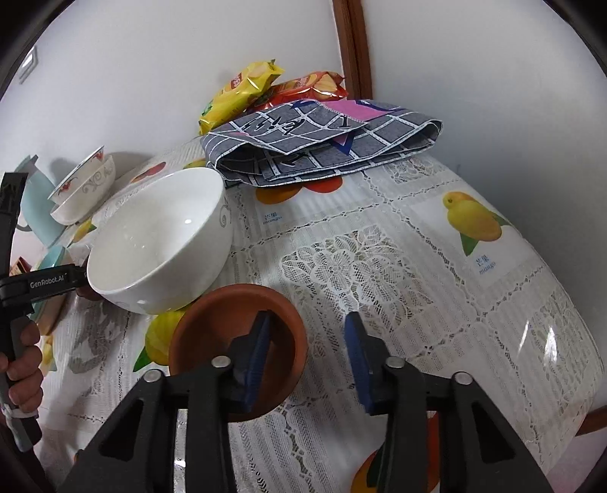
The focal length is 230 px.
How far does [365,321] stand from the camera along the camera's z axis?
0.125 meters

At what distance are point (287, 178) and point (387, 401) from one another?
18.9 centimetres

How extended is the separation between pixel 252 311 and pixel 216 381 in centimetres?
5.9

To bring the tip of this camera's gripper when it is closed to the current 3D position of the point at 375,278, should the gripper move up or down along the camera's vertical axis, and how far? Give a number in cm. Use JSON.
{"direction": "up", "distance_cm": 2.4}

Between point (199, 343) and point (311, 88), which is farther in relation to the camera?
point (311, 88)

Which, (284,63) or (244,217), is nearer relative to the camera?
(244,217)

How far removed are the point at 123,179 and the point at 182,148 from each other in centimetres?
16.0

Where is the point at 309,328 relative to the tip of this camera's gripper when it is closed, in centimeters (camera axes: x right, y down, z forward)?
(0.0, 0.3, 0.1)

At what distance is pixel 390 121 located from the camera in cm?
22.5

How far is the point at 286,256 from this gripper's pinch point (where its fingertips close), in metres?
0.056

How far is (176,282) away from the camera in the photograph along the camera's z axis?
11.1 cm

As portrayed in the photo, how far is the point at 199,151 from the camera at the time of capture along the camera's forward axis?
0.359m

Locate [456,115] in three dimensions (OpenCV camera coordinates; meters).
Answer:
(0.245, -0.236, 0.273)

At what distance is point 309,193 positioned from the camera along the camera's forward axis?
0.209m

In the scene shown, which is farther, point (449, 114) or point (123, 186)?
point (123, 186)

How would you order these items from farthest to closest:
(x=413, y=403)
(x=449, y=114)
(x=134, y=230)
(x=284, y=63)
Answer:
(x=284, y=63), (x=449, y=114), (x=134, y=230), (x=413, y=403)

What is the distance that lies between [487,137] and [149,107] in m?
0.662

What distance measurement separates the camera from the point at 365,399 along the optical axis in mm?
68

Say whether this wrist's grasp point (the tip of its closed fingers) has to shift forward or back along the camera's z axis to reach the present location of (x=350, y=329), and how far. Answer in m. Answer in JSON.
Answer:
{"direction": "back", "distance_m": 0.024}

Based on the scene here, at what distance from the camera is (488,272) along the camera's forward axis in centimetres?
12.1

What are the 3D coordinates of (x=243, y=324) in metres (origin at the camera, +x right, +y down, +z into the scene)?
(-0.036, 0.037, 0.124)

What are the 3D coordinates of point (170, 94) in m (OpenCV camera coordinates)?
(-0.309, -0.367, 0.359)

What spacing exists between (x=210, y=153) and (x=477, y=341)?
0.257m

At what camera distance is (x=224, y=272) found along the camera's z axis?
168mm

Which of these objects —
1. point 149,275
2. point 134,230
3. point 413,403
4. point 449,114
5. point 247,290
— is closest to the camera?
point 413,403

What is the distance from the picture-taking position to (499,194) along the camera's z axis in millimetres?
263

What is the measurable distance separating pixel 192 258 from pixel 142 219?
0.351 feet
